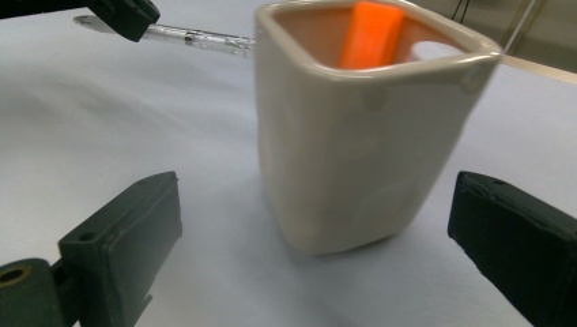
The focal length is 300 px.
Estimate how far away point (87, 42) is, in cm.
36.0
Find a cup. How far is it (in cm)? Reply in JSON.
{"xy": [359, 127], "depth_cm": 9.8}
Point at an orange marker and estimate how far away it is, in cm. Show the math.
Pixel: (376, 23)
Edge pixels: (347, 31), (396, 44)
Apparent size = sqrt((396 - 347)^2 + (44 - 31)^2) = 51 px
True size: about 2.4 cm
Distance = focal length * true size / apparent size = 300 * 2.4 / 51 = 14.1 cm
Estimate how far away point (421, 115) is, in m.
0.10
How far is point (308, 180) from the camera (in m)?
0.12
